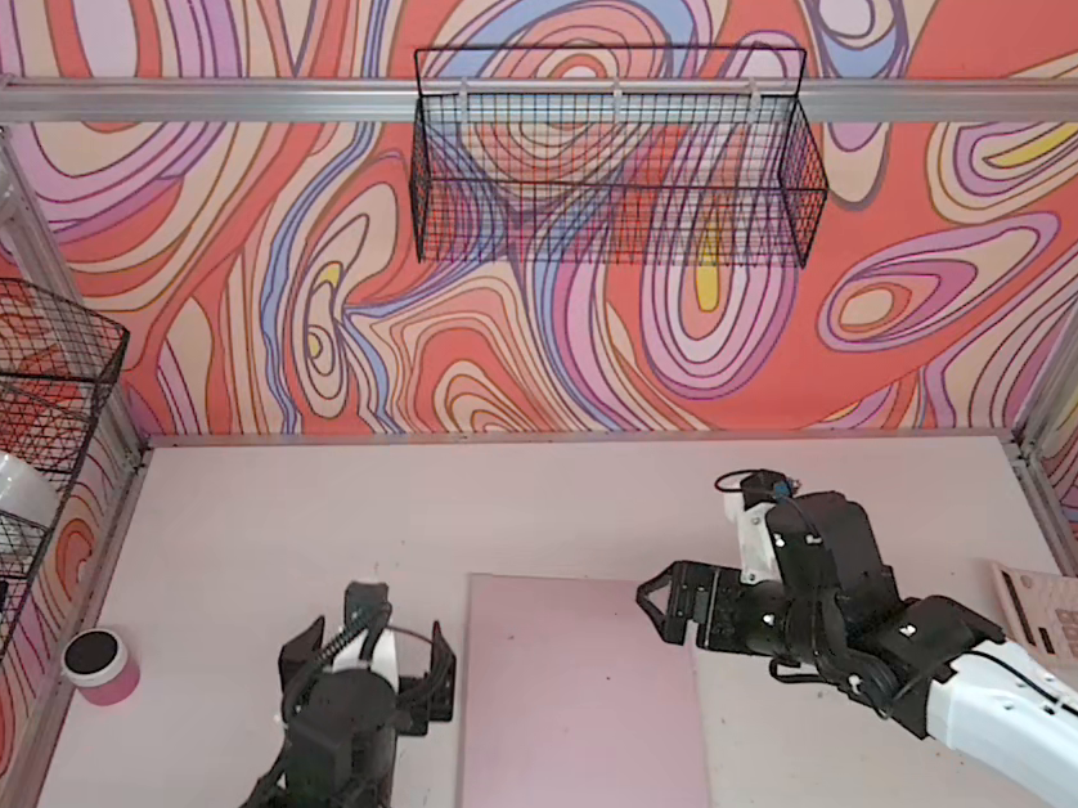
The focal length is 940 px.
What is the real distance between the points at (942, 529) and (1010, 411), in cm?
25.0
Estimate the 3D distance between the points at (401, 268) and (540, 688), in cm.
51.0
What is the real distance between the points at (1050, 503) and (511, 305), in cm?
75.2
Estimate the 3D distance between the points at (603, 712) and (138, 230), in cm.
73.1
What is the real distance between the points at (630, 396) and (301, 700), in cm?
65.8
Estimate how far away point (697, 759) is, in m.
0.929
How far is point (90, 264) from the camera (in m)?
1.070
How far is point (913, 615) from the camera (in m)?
0.612
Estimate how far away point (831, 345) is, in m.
1.189
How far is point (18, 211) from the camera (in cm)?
97.5
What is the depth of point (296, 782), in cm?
63.7
